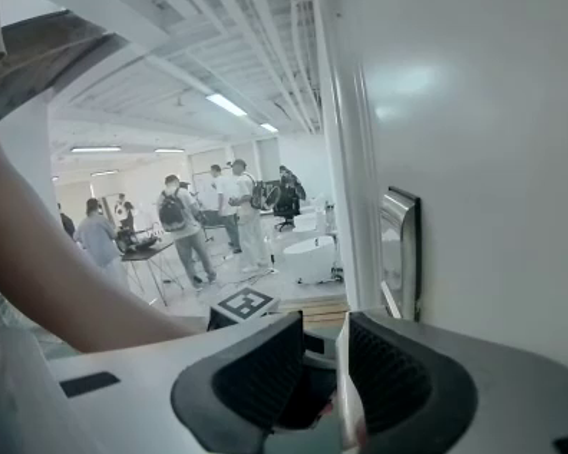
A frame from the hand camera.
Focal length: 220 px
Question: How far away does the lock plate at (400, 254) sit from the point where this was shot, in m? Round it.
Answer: roughly 0.15 meters

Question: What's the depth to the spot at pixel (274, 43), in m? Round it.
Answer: roughly 1.38 meters

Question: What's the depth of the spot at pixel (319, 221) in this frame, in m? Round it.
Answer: roughly 3.67 meters

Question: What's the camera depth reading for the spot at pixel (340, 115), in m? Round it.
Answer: roughly 0.29 meters

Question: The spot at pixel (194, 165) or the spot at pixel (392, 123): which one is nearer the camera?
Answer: the spot at pixel (392, 123)

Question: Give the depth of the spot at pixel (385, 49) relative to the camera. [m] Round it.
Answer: roughly 0.12 meters

